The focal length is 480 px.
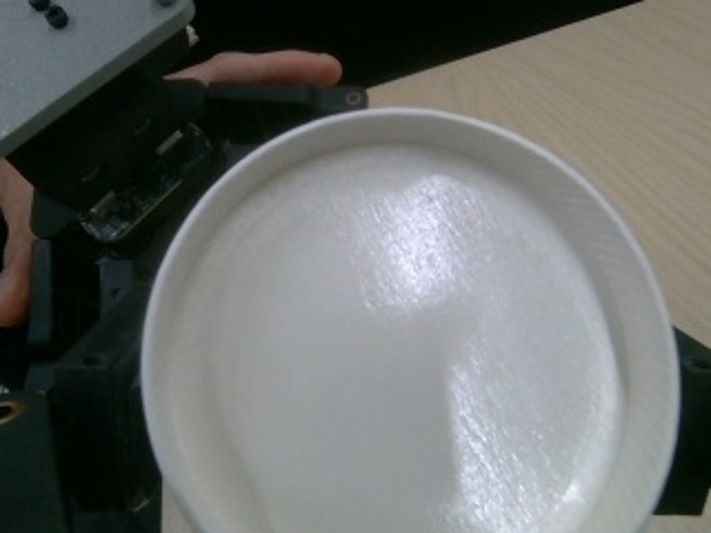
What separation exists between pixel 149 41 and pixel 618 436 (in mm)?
124

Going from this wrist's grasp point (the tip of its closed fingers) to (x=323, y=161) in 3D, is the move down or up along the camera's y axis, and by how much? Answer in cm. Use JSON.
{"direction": "up", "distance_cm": 2.4}

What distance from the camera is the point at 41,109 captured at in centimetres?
10.3

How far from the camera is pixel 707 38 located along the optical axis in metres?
0.38

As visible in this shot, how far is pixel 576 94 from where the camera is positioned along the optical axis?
1.214 feet

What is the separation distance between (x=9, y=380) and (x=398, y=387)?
0.46 metres

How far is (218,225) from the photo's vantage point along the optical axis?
75 mm

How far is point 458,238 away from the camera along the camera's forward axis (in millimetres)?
79

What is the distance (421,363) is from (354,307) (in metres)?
0.01

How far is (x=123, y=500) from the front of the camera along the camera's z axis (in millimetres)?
65

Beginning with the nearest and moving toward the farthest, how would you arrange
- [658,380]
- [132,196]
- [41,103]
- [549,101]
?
[658,380] → [41,103] → [132,196] → [549,101]

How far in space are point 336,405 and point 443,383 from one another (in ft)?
0.05

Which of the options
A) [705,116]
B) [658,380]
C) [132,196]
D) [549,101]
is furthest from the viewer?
[549,101]

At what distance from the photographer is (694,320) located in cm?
24.3

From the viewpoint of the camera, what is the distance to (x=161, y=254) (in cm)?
15.1

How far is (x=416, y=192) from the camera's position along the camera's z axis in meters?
0.08

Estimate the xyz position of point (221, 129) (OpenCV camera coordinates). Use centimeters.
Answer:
(-4.7, -4.7, 16.4)

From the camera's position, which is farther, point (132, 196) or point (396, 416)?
point (132, 196)

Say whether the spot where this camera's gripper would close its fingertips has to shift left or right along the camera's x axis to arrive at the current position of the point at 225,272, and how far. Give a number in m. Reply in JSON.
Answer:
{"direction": "left", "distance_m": 0.021}

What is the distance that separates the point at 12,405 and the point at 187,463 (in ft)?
0.08

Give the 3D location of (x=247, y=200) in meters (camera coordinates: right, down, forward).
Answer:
(-0.018, -0.011, 0.077)

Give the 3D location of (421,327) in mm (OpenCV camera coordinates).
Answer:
(10, 9, 75)

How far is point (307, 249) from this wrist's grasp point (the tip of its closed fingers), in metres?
0.04

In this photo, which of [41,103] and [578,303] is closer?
[578,303]

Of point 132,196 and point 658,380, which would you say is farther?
point 132,196

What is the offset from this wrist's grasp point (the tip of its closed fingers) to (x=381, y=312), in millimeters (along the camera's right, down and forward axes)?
(3, 1, -37)
